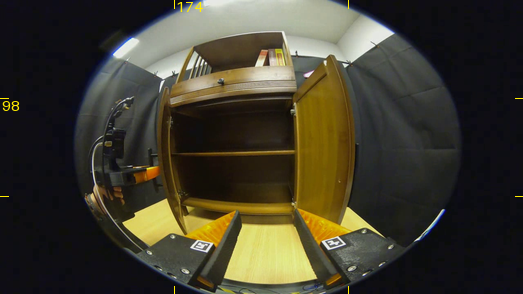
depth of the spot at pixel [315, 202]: 0.29 meters
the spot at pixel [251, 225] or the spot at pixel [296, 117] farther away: the spot at pixel [251, 225]
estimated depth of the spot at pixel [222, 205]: 0.57 meters
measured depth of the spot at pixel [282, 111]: 0.80 meters
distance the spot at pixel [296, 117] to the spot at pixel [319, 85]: 0.20 meters
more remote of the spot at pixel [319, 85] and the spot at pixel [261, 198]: the spot at pixel [261, 198]
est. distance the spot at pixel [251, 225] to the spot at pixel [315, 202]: 0.41 meters
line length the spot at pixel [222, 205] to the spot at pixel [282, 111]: 0.71 meters
